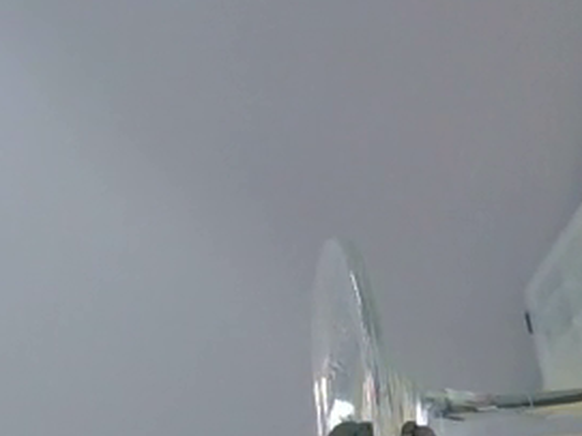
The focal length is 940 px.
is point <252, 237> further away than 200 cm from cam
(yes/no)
no
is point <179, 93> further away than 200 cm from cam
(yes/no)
no
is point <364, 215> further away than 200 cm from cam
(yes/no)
no
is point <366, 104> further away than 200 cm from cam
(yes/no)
no
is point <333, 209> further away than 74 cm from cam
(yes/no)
yes
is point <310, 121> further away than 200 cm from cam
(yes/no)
no
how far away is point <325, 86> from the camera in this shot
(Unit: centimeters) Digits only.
92.4
